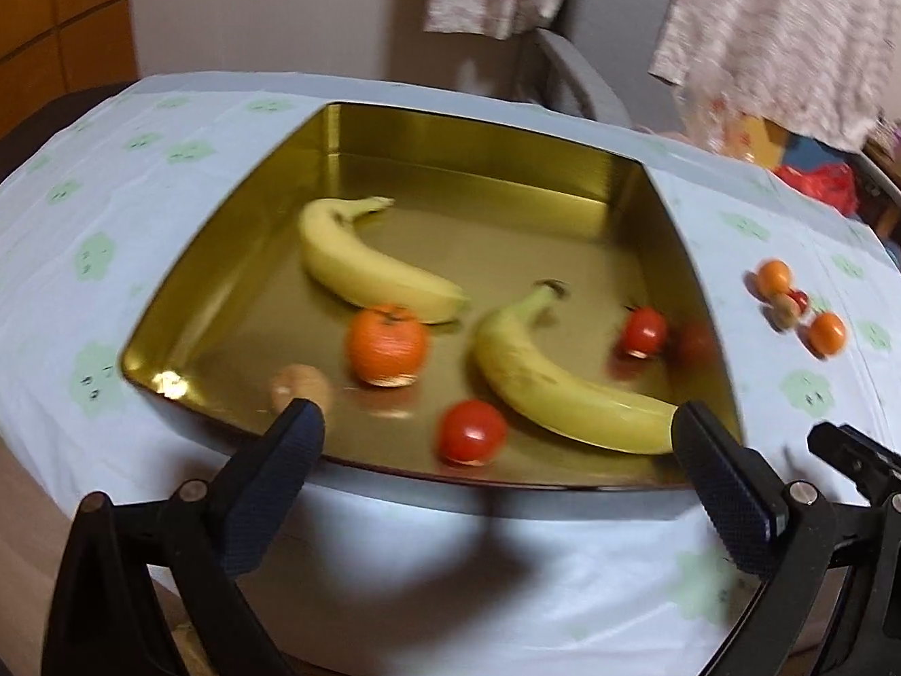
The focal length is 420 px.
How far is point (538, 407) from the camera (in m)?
0.182
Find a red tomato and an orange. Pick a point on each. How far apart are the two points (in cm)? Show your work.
Red tomato: pixel (471, 429), depth ≈ 16.8 cm
Orange: pixel (389, 340), depth ≈ 17.9 cm
Offset across the image ≈ 5.2 cm
Depth offset = 17.9 - 16.8 = 1.1 cm
Distance = √(offset across the image² + depth offset²) = √(5.2² + 1.1²) = 5.3 cm
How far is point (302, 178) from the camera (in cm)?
29.5
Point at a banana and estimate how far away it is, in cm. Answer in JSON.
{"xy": [339, 260], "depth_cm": 21.2}
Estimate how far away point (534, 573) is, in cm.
14.7
